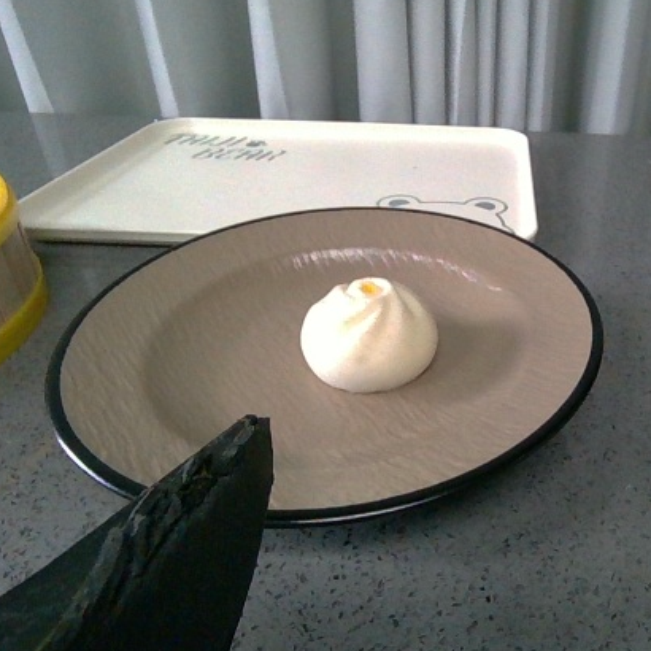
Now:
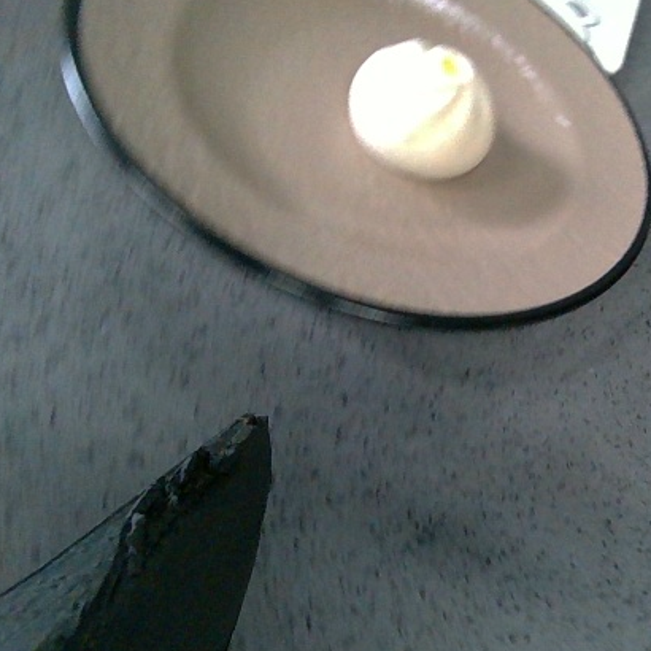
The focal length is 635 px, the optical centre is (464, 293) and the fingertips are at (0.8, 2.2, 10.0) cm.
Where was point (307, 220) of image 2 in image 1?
[297, 466]
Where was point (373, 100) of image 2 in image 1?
[320, 345]
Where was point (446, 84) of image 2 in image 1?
[371, 304]
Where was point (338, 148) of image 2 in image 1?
[310, 398]
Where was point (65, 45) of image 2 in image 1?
[52, 420]
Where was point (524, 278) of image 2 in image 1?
[504, 425]
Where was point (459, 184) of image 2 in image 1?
[425, 378]
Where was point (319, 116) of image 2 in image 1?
[286, 381]
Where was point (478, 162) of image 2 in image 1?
[434, 353]
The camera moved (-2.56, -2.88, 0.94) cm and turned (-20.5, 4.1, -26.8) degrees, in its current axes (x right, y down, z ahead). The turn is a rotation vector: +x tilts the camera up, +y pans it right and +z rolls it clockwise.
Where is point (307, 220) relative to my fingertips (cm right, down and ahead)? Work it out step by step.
In image 1: (297, 466)
Lens distortion: small
With the camera's turn undone = (297, 466) rotated by (20.5, -4.1, 26.8) degrees = (242, 138)
Parallax in y = 138 − 220 = -82 px
Pixels from centre = 138 − 293 = -155 px
Depth = (focal length × move down − pixels from centre × move ahead) ÷ parallax = (635 × (-2.88) − (-155) × 0.94) ÷ (-82) = (-1828.8 − (-145.7)) ÷ (-82) = -1683.1 ÷ (-82) = 20.5 cm
Right of the camera = (x − centre x) × depth ÷ focal length = (307 − 464) × 20.5 ÷ 635 = -5.1 cm
Down from the camera = (y − centre y) × depth ÷ focal length = (220 − 293) × 20.5 ÷ 635 = -2.4 cm
Offset = (right, down, depth) − fingertips = (-5.1, -2.4, 20.5) − (0.8, 2.2, 10.0) = (-5.9, -4.6, 10.5) cm
Between the fingers? no
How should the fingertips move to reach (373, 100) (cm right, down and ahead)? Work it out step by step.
In image 1: (320, 345)
Lens distortion: small
With the camera's turn undone = (320, 345) rotated by (20.5, -4.1, 26.8) degrees = (310, 31)
Parallax in y = 31 − 100 = -69 px
Pixels from centre = 31 − 293 = -262 px
Depth = (focal length × move down − pixels from centre × move ahead) ÷ parallax = (635 × (-2.88) − (-262) × 0.94) ÷ (-69) = (-1828.8 − (-246.28)) ÷ (-69) = -1582.52 ÷ (-69) = 22.9 cm
Right of the camera = (x − centre x) × depth ÷ focal length = (373 − 464) × 22.9 ÷ 635 = -3.3 cm
Down from the camera = (y − centre y) × depth ÷ focal length = (100 − 293) × 22.9 ÷ 635 = -7.0 cm
Offset = (right, down, depth) − fingertips = (-3.3, -7.0, 22.9) − (0.8, 2.2, 10.0) = (-4.1, -9.2, 12.9) cm
Between the fingers? no
